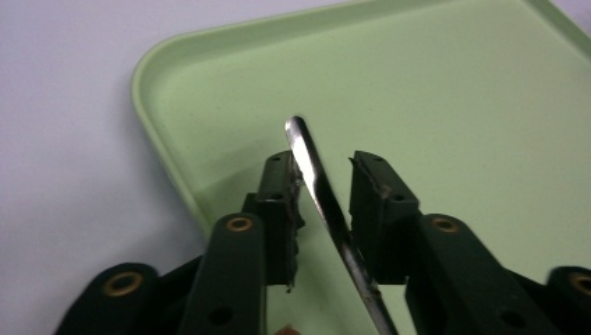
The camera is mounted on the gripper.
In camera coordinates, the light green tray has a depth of 20 cm.
